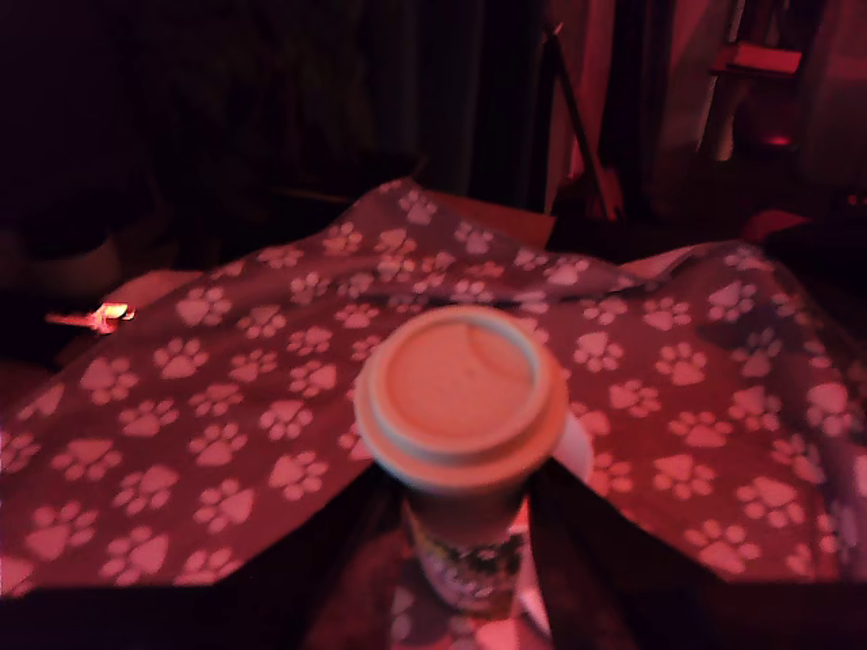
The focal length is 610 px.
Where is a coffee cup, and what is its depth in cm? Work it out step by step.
Location: (461, 393)
Endpoints: (358, 421), (529, 475)
Size in pixels = √((529 − 358)² + (475 − 421)²) = 179 px
Actual size ≈ 2.8 cm
Depth = focal length × actual size / size in pixels = 610 × 2.8 / 179 = 9.5 cm
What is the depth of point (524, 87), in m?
0.980
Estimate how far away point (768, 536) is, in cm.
31.1
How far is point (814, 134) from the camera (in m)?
1.028
